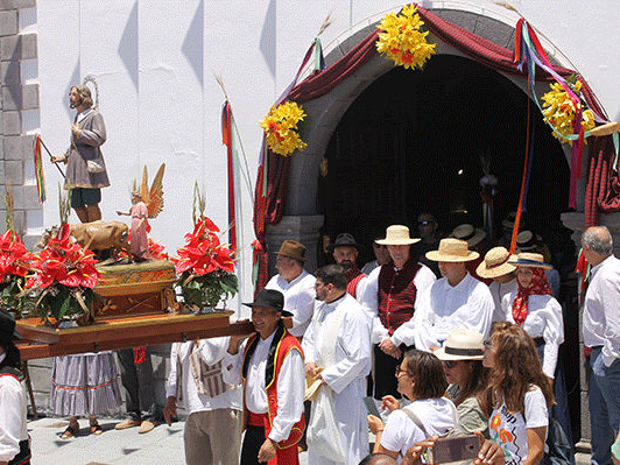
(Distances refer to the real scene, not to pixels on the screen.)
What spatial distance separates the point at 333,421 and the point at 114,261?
6.47ft

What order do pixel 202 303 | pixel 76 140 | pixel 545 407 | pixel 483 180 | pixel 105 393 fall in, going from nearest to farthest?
pixel 545 407 < pixel 202 303 < pixel 76 140 < pixel 105 393 < pixel 483 180

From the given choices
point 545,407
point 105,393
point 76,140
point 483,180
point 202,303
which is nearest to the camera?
point 545,407

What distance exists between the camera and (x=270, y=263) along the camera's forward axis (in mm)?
8346

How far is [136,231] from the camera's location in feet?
16.9

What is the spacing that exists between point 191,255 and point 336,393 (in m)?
1.69

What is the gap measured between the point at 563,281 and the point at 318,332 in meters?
3.42

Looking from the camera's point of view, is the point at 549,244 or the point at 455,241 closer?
the point at 455,241

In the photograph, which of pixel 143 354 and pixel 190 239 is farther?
pixel 143 354

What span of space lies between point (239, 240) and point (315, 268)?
0.84 meters

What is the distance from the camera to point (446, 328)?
637 cm

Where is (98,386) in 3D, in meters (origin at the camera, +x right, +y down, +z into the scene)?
(-2.12, 1.54, 8.17)

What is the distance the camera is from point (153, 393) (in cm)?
863

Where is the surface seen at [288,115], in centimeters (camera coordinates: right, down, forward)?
(-21, -113, 790)

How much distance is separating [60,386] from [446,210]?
5890 millimetres

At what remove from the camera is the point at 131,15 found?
907 cm

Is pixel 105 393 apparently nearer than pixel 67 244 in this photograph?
No

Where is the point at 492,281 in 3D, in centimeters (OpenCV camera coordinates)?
(166, 44, 740)

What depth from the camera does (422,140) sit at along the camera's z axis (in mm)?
11374

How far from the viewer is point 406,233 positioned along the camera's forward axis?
7.07m

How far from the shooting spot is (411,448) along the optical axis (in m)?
3.42

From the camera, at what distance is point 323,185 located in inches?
357

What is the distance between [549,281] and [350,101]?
8.51 ft
